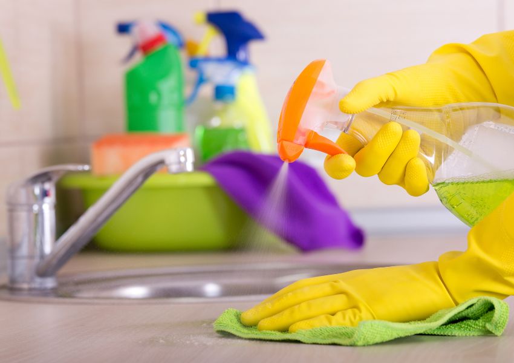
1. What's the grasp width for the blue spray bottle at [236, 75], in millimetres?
I'd say 101 mm.
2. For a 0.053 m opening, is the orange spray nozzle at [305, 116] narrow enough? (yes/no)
No.
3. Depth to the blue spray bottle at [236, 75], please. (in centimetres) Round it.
About 197 cm from the camera.
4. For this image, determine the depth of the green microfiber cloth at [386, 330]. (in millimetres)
Its depth is about 1197 mm.
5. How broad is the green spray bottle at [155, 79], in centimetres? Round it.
9 cm wide.
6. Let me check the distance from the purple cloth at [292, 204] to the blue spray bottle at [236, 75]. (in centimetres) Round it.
~27 cm
